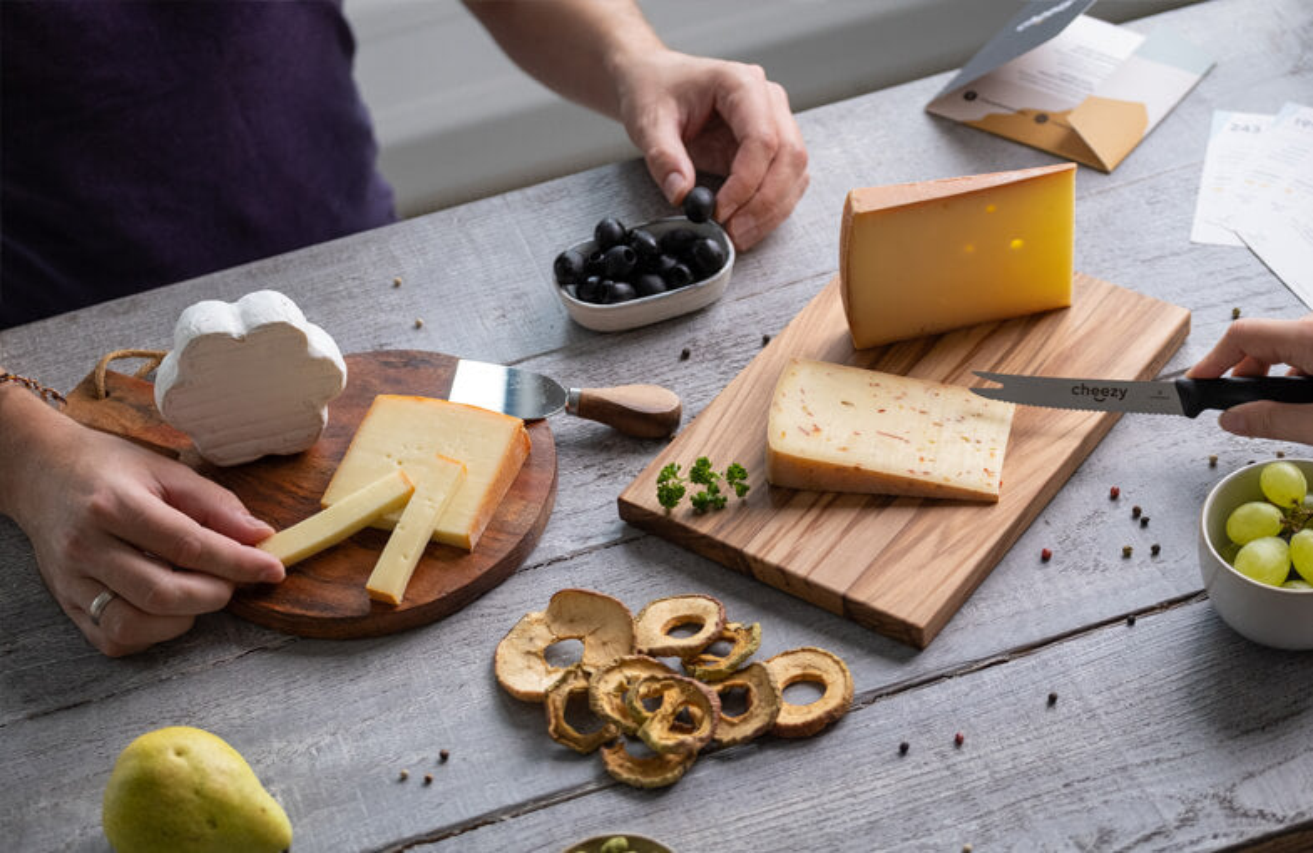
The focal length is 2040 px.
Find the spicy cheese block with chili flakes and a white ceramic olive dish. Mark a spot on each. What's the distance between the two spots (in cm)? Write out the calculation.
Spicy cheese block with chili flakes: pixel (883, 435), depth ≈ 109.5 cm
White ceramic olive dish: pixel (658, 300), depth ≈ 120.8 cm
Gap across the image ≈ 14.5 cm
Depth gap = 120.8 - 109.5 = 11.3 cm
Distance = √(gap across the image² + depth gap²) = √(14.5² + 11.3²) = 18.4 cm
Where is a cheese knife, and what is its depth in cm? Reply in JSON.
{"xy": [574, 400], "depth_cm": 114.6}
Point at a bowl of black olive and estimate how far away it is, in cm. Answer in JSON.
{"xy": [646, 268], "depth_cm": 122.7}
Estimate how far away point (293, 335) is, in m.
1.08
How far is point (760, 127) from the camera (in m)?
1.27
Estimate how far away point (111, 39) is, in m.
1.30
